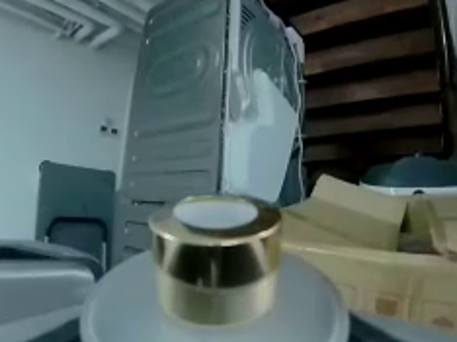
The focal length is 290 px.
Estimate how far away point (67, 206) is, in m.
2.109
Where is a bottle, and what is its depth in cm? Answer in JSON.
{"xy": [211, 339], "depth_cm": 6.2}
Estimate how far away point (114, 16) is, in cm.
228.9
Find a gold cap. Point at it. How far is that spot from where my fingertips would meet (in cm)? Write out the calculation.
Where the fingertips would meet: at (203, 296), depth ≈ 10.7 cm
Gold cap: at (215, 245), depth ≈ 6.2 cm
Forward = object depth - fingertip depth = 6.2 - 10.7 = -4.5 cm
Right of the fingertips ≈ 0.6 cm
Down from the fingertips ≈ -3.4 cm
Straight-line distance = sqrt(forward^2 + right^2 + down^2) = sqrt((-4.5)^2 + 0.6^2 + (-3.4)^2) = 5.7 cm
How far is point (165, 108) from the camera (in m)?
1.033
